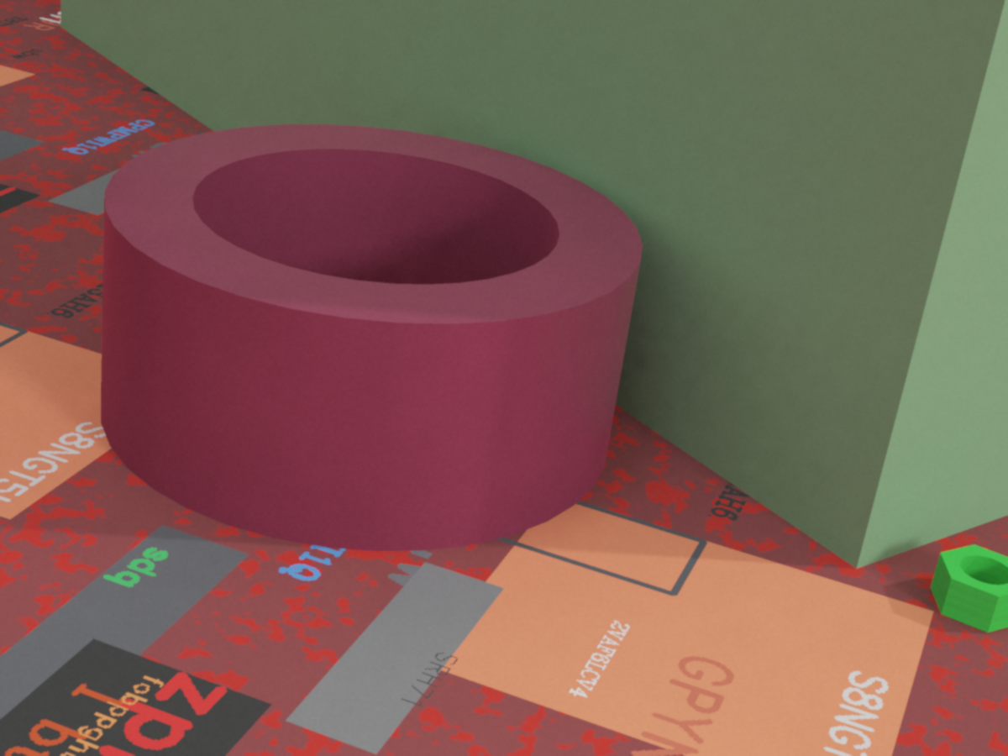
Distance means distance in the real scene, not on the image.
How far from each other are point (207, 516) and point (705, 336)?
11.3cm

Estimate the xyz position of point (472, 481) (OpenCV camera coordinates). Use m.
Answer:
(-0.006, 0.020, 0.309)

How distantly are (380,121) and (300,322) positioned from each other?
0.529ft

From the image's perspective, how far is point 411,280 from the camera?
0.384m

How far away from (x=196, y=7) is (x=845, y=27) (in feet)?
0.881

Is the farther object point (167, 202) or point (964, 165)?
point (167, 202)

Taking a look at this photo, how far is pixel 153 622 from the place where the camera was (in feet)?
0.920

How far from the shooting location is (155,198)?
1.074 feet

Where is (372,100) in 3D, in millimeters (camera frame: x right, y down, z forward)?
(-36, -75, 440)

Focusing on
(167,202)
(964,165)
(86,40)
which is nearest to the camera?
(964,165)

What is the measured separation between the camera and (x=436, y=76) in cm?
41.4

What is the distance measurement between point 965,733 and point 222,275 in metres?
0.155

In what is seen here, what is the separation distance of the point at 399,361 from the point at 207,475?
0.047 metres

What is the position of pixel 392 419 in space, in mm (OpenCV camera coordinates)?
(-20, 8, 297)

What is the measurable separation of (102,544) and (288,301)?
0.189 ft

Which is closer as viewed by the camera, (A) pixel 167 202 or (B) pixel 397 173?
(A) pixel 167 202

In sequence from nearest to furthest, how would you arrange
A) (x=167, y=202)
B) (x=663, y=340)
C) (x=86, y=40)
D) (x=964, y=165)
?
(x=964, y=165)
(x=167, y=202)
(x=663, y=340)
(x=86, y=40)

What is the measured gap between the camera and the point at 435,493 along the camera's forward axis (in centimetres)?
30.7

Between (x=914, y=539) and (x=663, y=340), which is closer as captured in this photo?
(x=914, y=539)

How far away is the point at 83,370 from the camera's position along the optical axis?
1.183 ft

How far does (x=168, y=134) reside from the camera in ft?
1.670

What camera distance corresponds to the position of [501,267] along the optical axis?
1.215 feet

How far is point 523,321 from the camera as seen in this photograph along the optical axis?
298 millimetres
